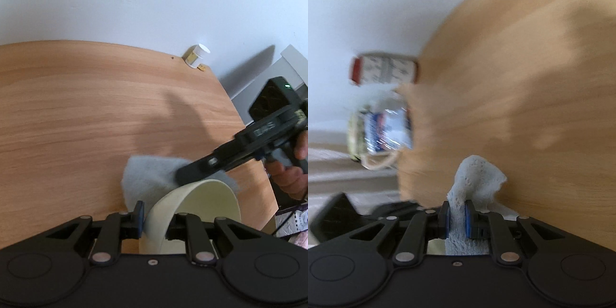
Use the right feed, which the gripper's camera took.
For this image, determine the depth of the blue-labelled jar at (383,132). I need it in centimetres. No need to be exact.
49 cm
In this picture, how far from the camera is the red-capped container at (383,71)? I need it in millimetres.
387 mm
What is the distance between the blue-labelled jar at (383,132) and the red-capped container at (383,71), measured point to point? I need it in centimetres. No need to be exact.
19 cm
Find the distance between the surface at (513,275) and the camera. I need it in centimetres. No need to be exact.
4 cm
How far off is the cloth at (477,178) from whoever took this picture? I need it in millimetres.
138 mm
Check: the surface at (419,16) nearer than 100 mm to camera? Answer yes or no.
no
